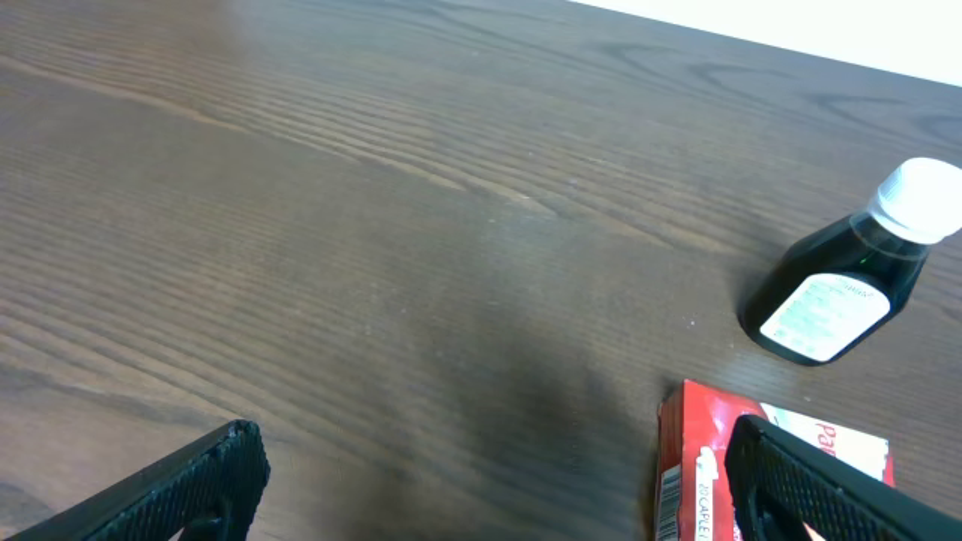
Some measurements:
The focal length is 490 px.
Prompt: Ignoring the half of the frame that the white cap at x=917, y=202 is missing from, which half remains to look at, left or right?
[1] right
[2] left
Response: [1]

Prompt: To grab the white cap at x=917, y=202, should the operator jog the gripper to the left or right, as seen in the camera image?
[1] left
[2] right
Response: [2]

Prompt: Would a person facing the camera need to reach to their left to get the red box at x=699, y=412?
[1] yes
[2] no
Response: [1]

